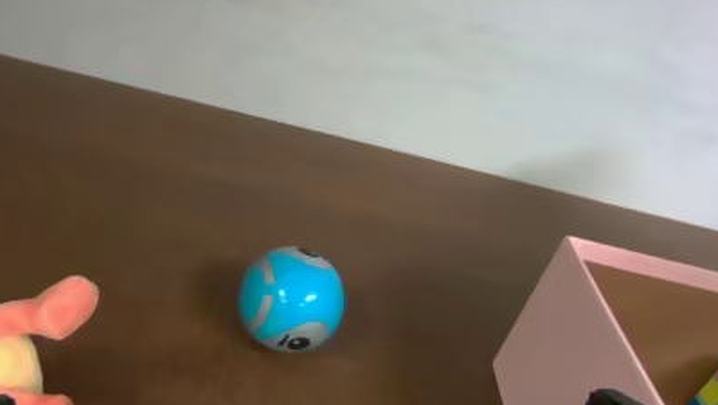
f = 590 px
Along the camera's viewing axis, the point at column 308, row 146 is 58.2 cm out.
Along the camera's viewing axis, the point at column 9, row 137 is 44.5 cm out.
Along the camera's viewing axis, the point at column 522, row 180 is 66.0 cm out.
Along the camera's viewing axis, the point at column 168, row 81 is 59.0 cm out.
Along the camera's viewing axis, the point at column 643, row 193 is 67.1 cm out.
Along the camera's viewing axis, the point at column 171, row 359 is 30.8 cm out.
